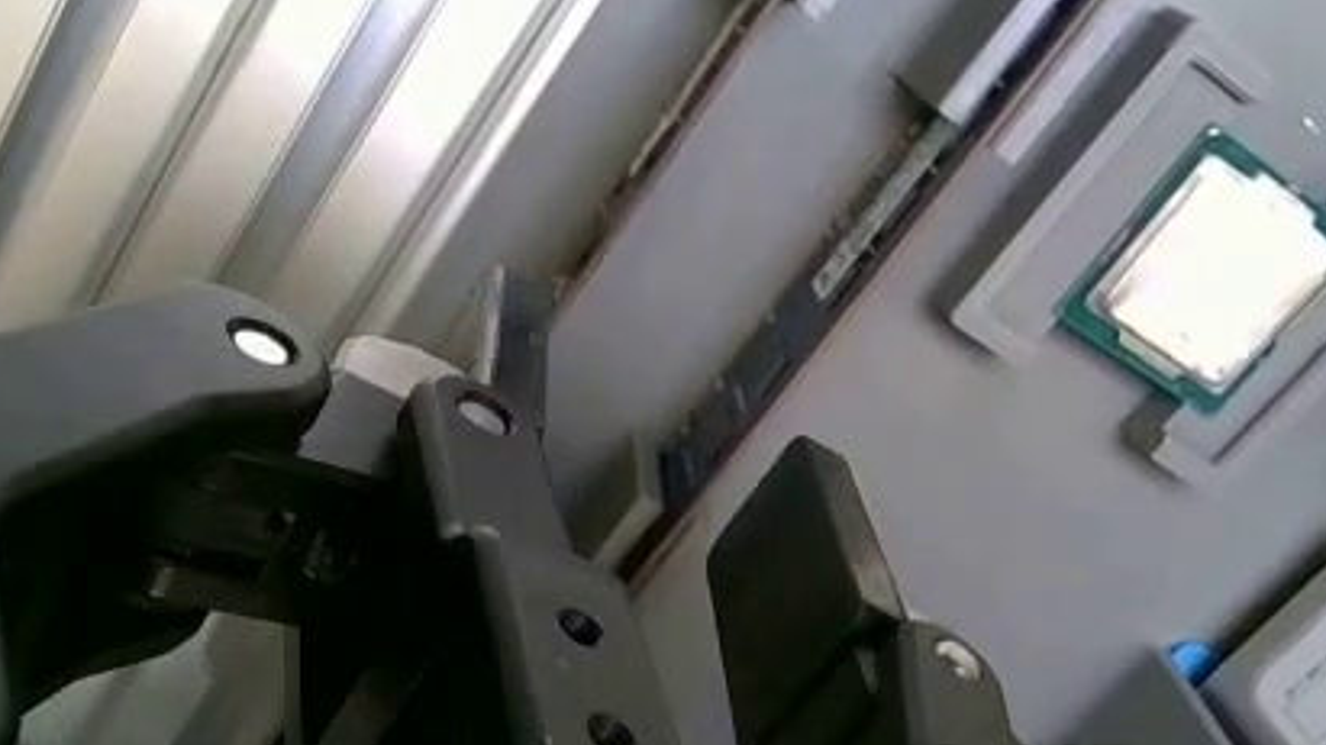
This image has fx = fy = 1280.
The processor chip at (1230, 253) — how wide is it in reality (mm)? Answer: 36 mm
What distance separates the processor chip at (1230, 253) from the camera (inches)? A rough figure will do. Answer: 8 in
